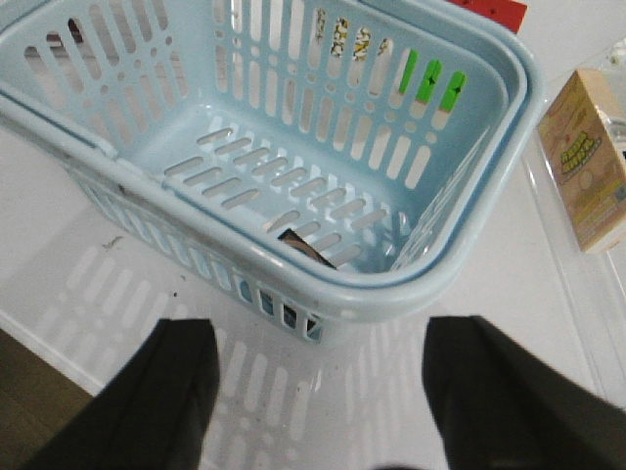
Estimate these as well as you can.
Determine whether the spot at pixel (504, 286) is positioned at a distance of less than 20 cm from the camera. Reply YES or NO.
NO

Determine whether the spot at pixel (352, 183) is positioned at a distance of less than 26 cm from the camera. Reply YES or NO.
NO

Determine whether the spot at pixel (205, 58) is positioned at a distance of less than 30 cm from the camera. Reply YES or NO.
NO

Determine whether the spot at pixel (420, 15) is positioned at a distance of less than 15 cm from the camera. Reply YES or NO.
NO

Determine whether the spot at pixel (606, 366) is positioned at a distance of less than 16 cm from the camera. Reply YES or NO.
NO

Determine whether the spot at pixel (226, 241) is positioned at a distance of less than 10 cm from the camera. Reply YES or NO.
NO

